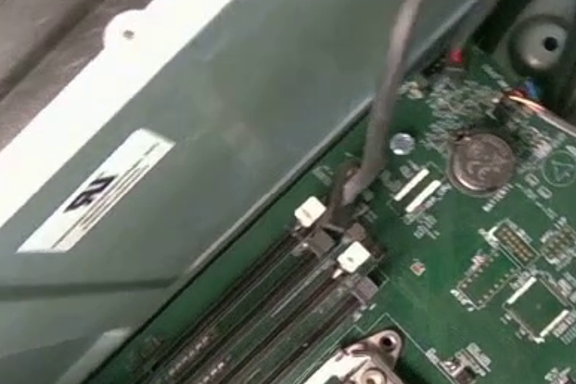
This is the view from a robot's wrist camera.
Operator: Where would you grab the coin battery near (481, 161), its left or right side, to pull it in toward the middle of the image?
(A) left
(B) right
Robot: (A)
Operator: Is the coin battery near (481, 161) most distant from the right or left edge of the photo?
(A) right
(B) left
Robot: (B)
